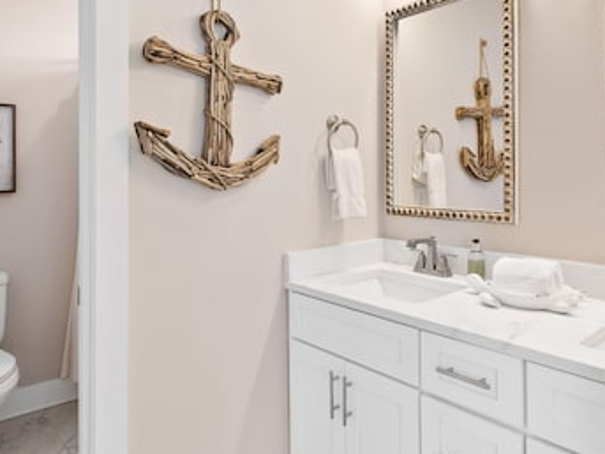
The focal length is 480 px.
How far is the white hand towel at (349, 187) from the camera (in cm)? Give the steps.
Opposite edges: (346, 146), (353, 218)
Real size ≈ 28.4 cm
Size in pixels = √((353 − 346)² + (218 − 146)²) = 72 px
Distance = focal length × real size / size in pixels = 480 × 28.4 / 72 = 189.3 cm
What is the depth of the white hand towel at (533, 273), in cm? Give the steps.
Opposite edges: (490, 276), (564, 281)
Real size ≈ 22.1 cm
Size in pixels = √((564 − 490)² + (281 − 276)²) = 74 px
Distance = focal length × real size / size in pixels = 480 × 22.1 / 74 = 143.4 cm
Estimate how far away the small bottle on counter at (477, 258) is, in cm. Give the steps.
Opposite edges: (476, 238), (476, 275)
Real size ≈ 13.6 cm
Size in pixels = 275 − 238 = 37 px
Distance = focal length × real size / size in pixels = 480 × 13.6 / 37 = 176.4 cm
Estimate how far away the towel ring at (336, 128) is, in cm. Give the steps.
Opposite edges: (331, 115), (331, 151)
Real size ≈ 14.7 cm
Size in pixels = 151 − 115 = 36 px
Distance = focal length × real size / size in pixels = 480 × 14.7 / 36 = 196.0 cm
